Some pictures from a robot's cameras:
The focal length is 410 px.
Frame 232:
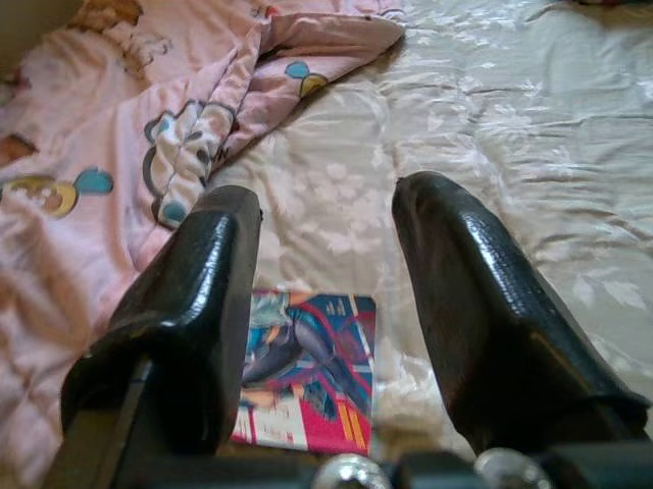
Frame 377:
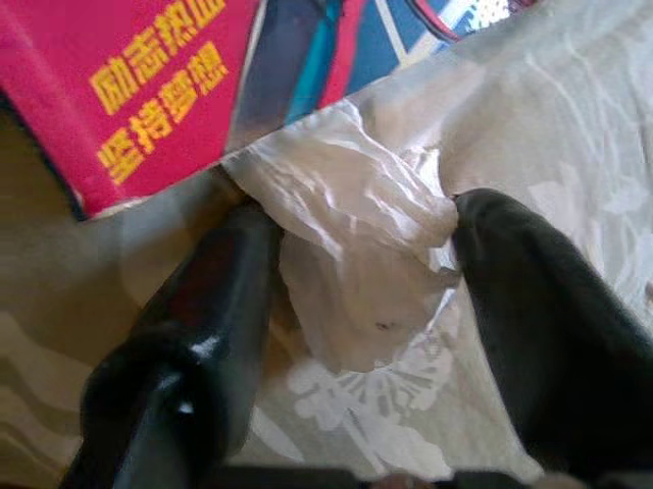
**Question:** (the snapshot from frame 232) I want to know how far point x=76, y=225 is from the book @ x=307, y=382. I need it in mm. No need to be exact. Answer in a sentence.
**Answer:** distance from point x=76, y=225 to the book @ x=307, y=382 is roughly 291 millimeters

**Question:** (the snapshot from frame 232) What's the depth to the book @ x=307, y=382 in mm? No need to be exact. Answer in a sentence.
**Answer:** Judging by eye, the book @ x=307, y=382 is 369 millimeters from the camera.

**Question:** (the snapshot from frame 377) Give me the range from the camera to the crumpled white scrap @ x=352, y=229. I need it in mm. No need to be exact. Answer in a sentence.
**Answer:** The crumpled white scrap @ x=352, y=229 is at a depth of 88 millimeters.

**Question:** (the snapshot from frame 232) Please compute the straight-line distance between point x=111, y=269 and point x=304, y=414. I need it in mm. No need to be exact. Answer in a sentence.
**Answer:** The distance separating point x=111, y=269 and point x=304, y=414 is roughly 240 millimeters.

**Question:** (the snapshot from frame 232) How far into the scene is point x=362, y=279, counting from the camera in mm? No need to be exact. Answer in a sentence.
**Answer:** Point x=362, y=279 lies at roughly 446 millimeters from the camera.

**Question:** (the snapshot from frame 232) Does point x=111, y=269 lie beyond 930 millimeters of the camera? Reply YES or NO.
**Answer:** NO.

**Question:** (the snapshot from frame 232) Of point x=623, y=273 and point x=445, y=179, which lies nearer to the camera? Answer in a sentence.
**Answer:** Between point x=623, y=273 and point x=445, y=179, the lens is nearest to point x=445, y=179.

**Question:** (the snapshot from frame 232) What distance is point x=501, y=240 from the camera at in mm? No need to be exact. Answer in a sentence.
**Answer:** The camera sees point x=501, y=240 at a depth of 68 millimeters.

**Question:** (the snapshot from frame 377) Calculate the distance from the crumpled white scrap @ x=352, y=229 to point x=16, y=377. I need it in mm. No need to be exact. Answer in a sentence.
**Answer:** The Euclidean distance from the crumpled white scrap @ x=352, y=229 to point x=16, y=377 measures 70 millimeters.

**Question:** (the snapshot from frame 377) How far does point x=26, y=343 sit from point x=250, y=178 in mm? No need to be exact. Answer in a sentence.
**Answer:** The distance of point x=250, y=178 from point x=26, y=343 is about 52 millimeters.

